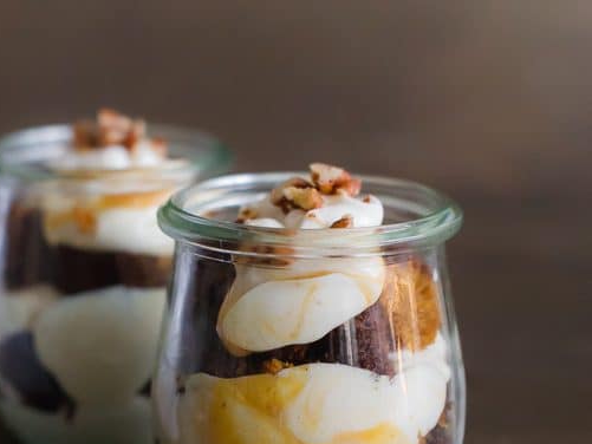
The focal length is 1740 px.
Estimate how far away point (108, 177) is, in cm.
44.6
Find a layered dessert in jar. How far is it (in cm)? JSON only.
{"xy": [310, 366], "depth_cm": 37.4}
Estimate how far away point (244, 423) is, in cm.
38.0
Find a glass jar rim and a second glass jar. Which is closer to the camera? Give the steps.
Glass jar rim: pixel (326, 240), depth ~ 37.1 cm
Second glass jar: pixel (78, 291), depth ~ 44.7 cm
Comparison: 37.1 < 44.7
Closer to the camera: glass jar rim
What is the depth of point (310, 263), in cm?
37.5
